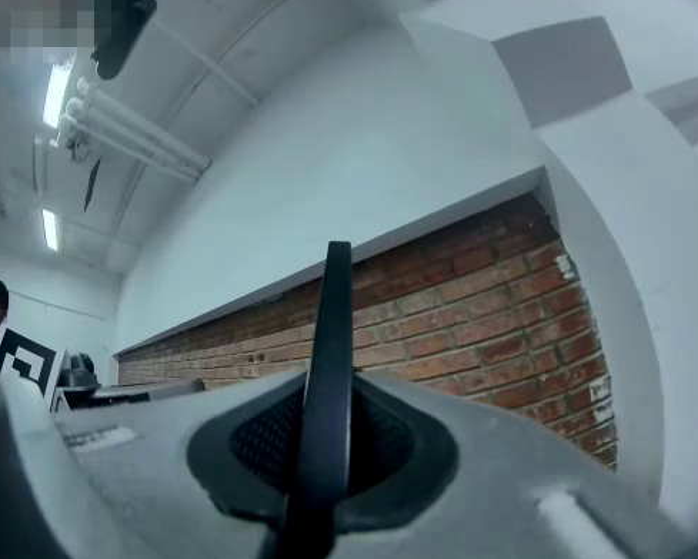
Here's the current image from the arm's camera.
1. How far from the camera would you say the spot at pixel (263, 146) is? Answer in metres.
1.03 m from the camera.
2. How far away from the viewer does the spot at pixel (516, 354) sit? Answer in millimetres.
Roughly 450 mm.
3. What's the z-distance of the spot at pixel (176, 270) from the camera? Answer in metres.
Maybe 1.23 m.
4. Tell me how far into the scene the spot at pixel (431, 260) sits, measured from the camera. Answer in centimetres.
The spot at pixel (431, 260) sits about 61 cm away.
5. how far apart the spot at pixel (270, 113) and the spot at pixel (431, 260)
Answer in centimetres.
Looks like 141 cm.
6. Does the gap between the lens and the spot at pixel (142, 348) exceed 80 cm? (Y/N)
Y
